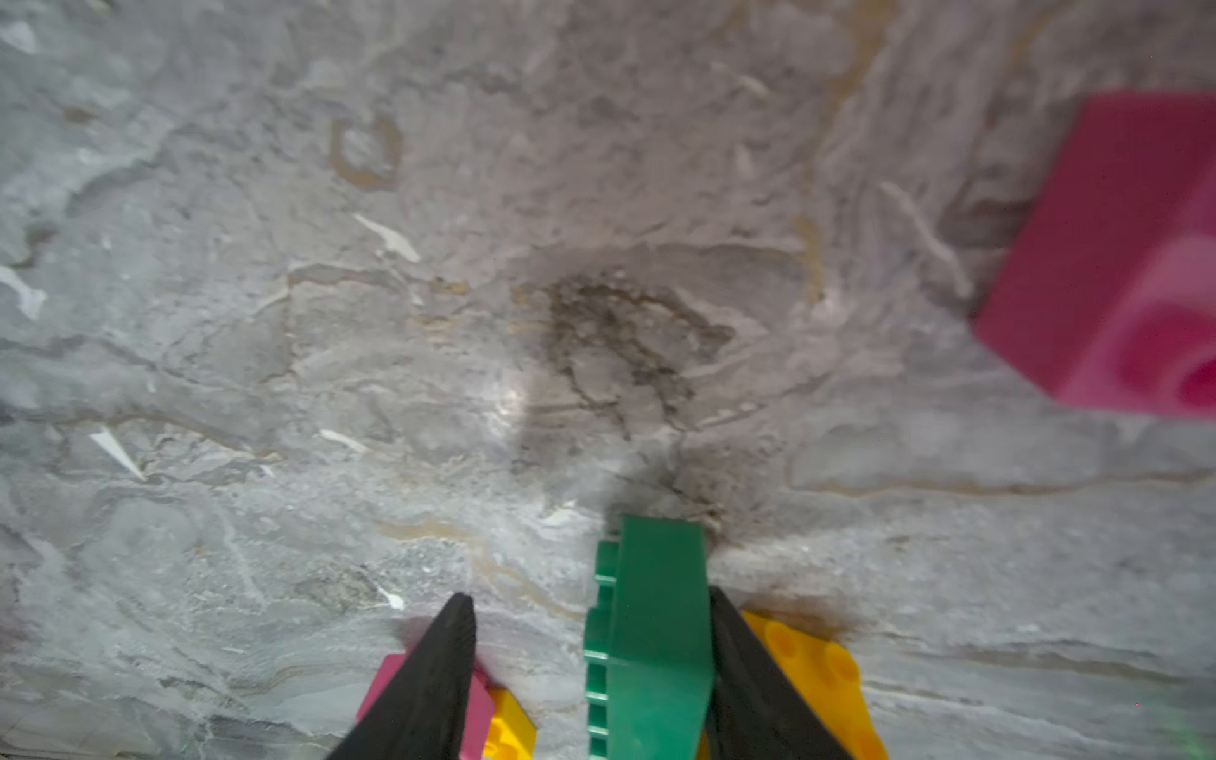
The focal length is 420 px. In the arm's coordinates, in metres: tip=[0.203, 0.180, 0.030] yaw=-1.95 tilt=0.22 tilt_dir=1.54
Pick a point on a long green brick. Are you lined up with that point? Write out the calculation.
Long green brick: pixel (657, 626)
Spot straight below the gripper: (588, 542)
Offset right in the image: about 0.018 m
Offset up in the image: about 0.011 m (measured in the arm's xy plane; from this camera angle, the point appears below the landing spot)
Image right, in the arm's axes = (cos(yaw), sin(yaw)) = (cos(-1.95), sin(-1.95)) = (-0.370, -0.929)
Image up, in the arm's axes = (-sin(yaw), cos(yaw)) = (0.929, -0.370)
Move = offset right * image right + offset up * image up = 0.018 * (-0.370, -0.929) + 0.011 * (0.929, -0.370) = (0.004, -0.021) m
Target = tip + move = (0.203, 0.180) + (0.004, -0.021) = (0.207, 0.159) m
Length of the move = sqrt(0.004^2 + (-0.021)^2) = 0.021 m
Lined up (within 0.02 m)? 0.021 >= 0.02, so no
